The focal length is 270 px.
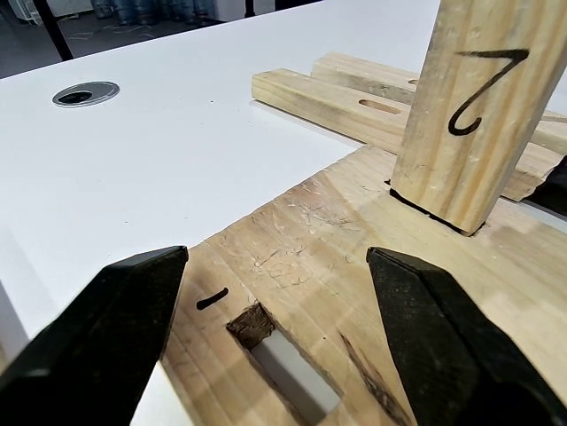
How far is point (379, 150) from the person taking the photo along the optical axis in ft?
0.554

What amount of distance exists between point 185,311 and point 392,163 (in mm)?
135

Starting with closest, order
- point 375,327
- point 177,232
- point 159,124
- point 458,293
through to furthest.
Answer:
1. point 458,293
2. point 375,327
3. point 177,232
4. point 159,124

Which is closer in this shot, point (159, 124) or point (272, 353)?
point (272, 353)

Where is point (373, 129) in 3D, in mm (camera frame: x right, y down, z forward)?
(63, -72, 188)

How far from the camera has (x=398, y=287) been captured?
76 millimetres

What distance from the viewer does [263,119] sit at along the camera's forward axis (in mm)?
219

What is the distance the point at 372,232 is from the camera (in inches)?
4.87

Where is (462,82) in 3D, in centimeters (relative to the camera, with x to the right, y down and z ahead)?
(6.8, -5.7, 10.3)

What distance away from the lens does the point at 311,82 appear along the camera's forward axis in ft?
0.729

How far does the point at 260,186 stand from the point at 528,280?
0.443 ft

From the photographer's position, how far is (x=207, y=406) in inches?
3.09

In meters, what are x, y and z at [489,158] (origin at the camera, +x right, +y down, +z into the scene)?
(0.081, -0.029, 0.106)

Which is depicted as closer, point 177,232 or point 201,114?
point 177,232

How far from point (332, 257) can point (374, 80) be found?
0.661 feet

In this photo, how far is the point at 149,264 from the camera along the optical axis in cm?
7.5

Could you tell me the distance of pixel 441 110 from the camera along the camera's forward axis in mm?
111

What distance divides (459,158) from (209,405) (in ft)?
0.425

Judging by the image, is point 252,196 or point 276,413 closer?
point 276,413

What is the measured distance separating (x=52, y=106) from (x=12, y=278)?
175 mm

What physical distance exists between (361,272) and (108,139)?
7.60 inches

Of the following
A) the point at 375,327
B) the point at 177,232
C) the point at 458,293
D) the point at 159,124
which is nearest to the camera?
the point at 458,293

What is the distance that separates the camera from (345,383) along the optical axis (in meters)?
0.083
